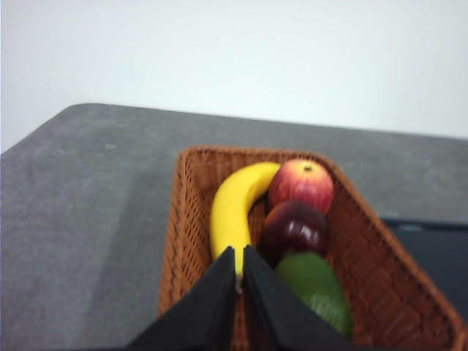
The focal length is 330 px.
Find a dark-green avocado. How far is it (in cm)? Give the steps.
Position in the image: (316, 288)
Edges: (288, 254), (352, 319)
Size in pixels = √((352 − 288)² + (319 − 254)²) = 91 px
Real size ≈ 6.3 cm
Depth = focal length × real size ÷ size in pixels = 330 × 6.3 ÷ 91 = 22.8 cm
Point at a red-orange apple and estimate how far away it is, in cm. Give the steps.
Position in the image: (300, 184)
Edges: (271, 181), (333, 188)
Size in pixels = √((333 − 271)² + (188 − 181)²) = 62 px
Real size ≈ 6.6 cm
Depth = focal length × real size ÷ size in pixels = 330 × 6.6 ÷ 62 = 35.1 cm
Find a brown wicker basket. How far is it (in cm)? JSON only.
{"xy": [186, 219], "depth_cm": 28.4}
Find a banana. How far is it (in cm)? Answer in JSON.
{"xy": [232, 207], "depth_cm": 32.2}
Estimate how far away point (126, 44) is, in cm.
64.3
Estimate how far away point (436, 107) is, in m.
0.753
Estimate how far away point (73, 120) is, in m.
0.609
